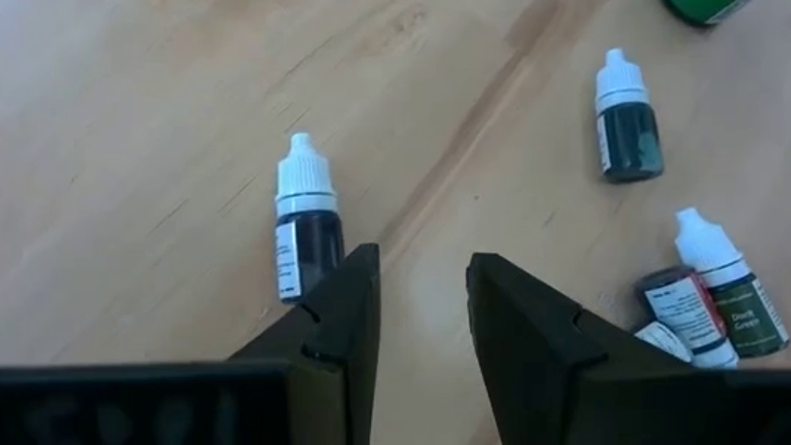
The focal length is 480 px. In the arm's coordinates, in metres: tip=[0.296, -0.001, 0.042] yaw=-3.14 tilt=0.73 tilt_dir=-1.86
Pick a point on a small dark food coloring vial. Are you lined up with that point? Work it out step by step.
Small dark food coloring vial: at (311, 247)
Going straight down, the gripper lands at: (387, 290)
Gap right in the picture ~ -0.025 m
Gap up in the picture ~ 0.008 m
Picture right, in the arm's axes = (cos(yaw), sin(yaw)) = (cos(-3.14), sin(-3.14)) = (-1.000, -0.002)
Picture up, in the arm's axes = (-sin(yaw), cos(yaw)) = (0.002, -1.000)
Move = gap right * picture right + gap up * picture up = -0.025 * (-1.000, -0.002) + 0.008 * (0.002, -1.000) = (0.025, -0.008) m
Target = tip + move = (0.296, -0.001) + (0.025, -0.008) = (0.321, -0.009) m
Length of the move = sqrt(0.025**2 + (-0.008)**2) = 0.026 m
Lined up (within 0.02 m)? 0.026 >= 0.02, so no
